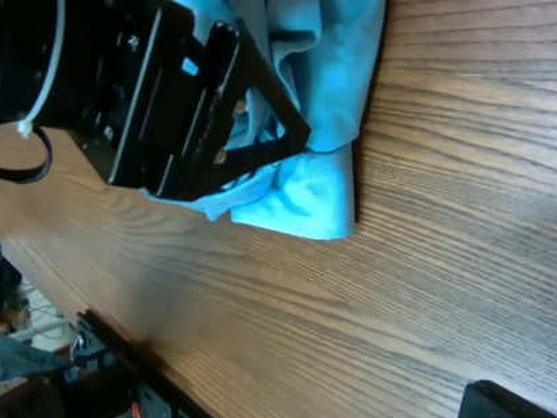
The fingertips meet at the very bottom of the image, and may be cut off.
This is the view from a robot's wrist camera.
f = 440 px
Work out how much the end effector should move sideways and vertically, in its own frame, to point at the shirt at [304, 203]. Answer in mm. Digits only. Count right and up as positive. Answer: (29, -29)
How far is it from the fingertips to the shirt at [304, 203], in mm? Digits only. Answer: 214
